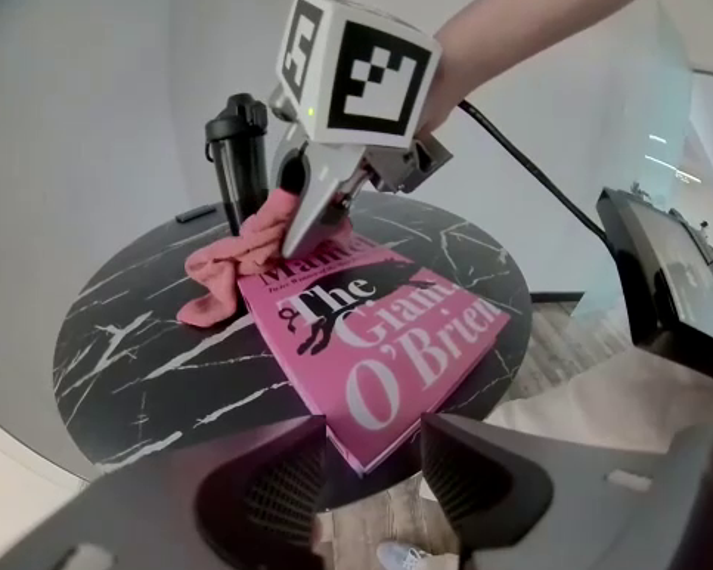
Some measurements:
- How far do you reckon the point at [458, 334] is from the pink book at pixel [374, 335]? Measure in millimetres. Number only.
= 53
- Point to a black bottle.
= [236, 152]
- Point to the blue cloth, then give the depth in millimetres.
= Not in this picture.
